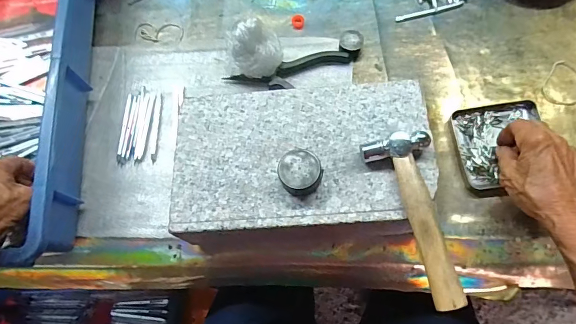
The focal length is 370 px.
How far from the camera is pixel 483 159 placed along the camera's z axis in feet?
1.34

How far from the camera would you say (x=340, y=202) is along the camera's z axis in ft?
1.08

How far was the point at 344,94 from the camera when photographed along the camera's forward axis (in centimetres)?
36.9

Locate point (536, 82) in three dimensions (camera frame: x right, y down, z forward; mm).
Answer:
(299, -95, 437)

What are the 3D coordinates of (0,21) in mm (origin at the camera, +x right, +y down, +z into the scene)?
(-401, -195, 539)

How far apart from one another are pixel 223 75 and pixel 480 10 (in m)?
0.35

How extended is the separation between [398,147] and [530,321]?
76.1cm

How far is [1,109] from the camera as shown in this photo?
488mm

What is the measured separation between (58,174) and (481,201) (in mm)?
449

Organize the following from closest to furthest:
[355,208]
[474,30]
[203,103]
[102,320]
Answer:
[355,208] < [203,103] < [474,30] < [102,320]

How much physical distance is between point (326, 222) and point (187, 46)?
327 mm

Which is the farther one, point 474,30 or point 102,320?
point 102,320

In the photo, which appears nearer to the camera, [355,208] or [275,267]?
[355,208]

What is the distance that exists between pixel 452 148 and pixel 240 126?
24.0 centimetres

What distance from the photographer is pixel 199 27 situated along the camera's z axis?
523mm

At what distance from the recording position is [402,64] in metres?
0.47

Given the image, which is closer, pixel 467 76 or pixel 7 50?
pixel 467 76

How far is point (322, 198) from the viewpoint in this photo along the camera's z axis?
0.33m

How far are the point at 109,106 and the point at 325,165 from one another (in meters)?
0.31

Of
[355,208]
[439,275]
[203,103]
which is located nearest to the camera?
[439,275]

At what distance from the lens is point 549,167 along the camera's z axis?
322 millimetres

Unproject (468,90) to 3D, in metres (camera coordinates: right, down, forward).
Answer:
(0.219, -0.086, 0.443)

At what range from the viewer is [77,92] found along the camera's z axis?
1.467ft
